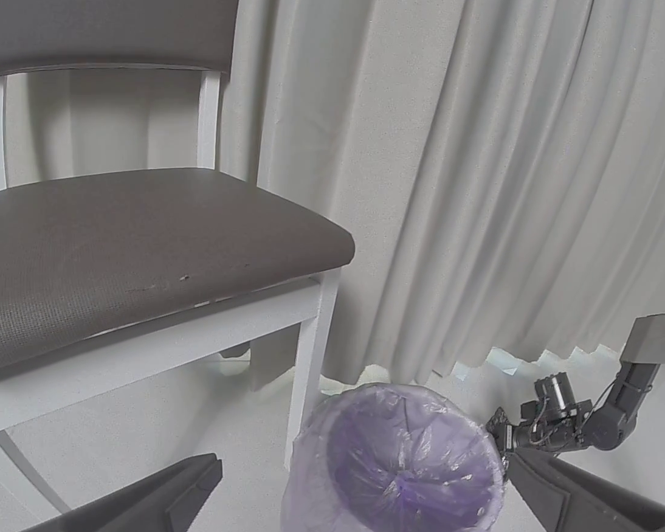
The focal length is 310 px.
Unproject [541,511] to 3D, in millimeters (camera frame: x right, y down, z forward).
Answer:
(54, 63, 56)

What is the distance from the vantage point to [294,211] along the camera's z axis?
0.340m

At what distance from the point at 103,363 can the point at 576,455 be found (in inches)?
38.52

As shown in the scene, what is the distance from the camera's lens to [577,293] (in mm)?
742

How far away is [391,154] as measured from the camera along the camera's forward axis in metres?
0.487

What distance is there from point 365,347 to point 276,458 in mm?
278

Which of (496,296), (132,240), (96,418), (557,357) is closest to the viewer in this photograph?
(132,240)

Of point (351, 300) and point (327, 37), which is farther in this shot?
point (351, 300)

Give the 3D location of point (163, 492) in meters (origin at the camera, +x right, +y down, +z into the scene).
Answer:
(-0.044, 0.055, 0.062)

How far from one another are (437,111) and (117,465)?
0.786 m

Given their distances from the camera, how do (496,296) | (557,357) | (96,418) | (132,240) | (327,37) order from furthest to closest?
(557,357)
(496,296)
(96,418)
(327,37)
(132,240)

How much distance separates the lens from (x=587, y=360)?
973mm

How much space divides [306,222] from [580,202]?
2.464 feet

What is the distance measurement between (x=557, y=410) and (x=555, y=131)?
566 mm

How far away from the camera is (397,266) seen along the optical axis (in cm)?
61.0

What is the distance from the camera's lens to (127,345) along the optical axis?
19.2 cm

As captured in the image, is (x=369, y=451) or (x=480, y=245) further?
(x=480, y=245)

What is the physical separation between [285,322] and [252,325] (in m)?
0.040

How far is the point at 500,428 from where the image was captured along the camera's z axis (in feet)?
1.541

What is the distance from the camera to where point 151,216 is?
0.865 ft

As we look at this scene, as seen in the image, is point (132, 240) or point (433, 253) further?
point (433, 253)

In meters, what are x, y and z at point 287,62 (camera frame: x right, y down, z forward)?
(-0.060, -0.262, 0.373)

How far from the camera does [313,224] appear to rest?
309 millimetres
